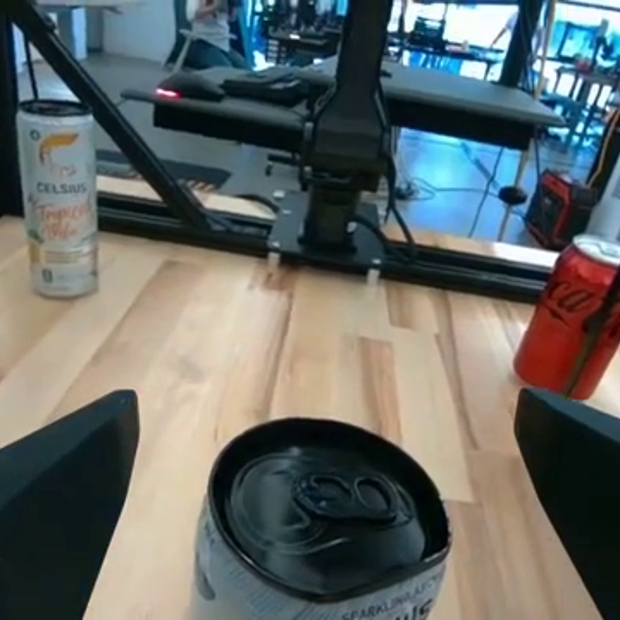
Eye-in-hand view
Is the black-topped can at pixel (322, 524)'s center x pixel coordinate greater than the tall white can at pixel (54, 121)'s? yes
Would you agree or disagree with calling it a mistake to say the red can at pixel (586, 266) is right of the gripper from the camera's view? disagree
If the tall white can at pixel (54, 121) were pushed straight away from the red can at pixel (586, 266), which way would it move from the camera's view, left or right? left
Scanning upward from the bottom edge of the image, which of the black-topped can at pixel (322, 524) or the red can at pixel (586, 266) do you hit last? the red can
